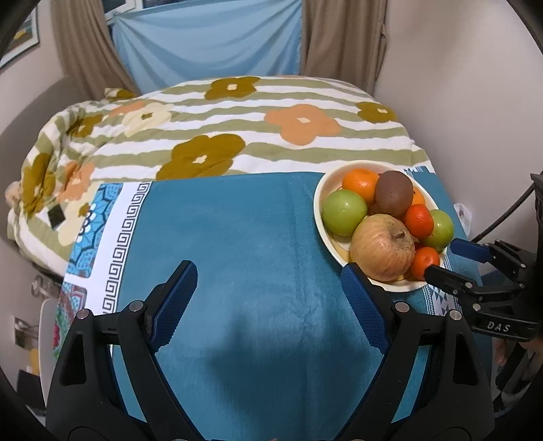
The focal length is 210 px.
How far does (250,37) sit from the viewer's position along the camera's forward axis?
3.336 feet

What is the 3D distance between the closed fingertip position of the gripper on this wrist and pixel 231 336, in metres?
0.12

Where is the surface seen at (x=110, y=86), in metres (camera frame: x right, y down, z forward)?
(-1.192, -0.913, 1.017)

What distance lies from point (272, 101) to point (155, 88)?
100.7 centimetres

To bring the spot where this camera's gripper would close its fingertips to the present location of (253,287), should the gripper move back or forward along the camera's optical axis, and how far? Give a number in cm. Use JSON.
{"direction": "forward", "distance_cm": 8.4}

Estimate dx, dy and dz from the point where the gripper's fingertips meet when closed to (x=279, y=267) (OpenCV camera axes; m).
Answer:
(0.011, 0.032, 0.098)

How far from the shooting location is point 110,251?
0.748 ft

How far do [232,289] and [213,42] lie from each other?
1.46 metres

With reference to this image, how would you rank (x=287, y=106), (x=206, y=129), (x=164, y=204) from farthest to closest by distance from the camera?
(x=287, y=106), (x=206, y=129), (x=164, y=204)

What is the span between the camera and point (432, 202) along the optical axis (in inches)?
9.55

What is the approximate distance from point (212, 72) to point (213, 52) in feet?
0.49

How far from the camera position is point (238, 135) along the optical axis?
67.1cm

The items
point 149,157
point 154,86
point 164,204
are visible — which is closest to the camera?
point 164,204

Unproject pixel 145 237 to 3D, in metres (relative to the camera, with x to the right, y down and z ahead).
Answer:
(-0.169, 0.040, 0.247)

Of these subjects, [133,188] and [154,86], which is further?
[154,86]

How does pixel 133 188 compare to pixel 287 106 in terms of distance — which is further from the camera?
pixel 287 106

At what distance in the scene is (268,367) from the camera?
0.529ft

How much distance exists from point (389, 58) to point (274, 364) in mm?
1448

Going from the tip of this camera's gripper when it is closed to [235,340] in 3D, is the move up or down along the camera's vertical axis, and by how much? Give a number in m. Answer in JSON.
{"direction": "down", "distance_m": 0.099}

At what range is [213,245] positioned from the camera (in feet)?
0.80

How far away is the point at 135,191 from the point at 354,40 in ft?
4.76

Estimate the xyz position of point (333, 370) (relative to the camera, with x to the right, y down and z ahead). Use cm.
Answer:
(6.5, 16.4, 15.6)

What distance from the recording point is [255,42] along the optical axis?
1.05 meters

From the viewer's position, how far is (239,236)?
0.25 meters

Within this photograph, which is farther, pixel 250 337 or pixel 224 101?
pixel 224 101

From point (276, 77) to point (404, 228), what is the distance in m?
1.07

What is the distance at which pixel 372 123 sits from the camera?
0.74 m
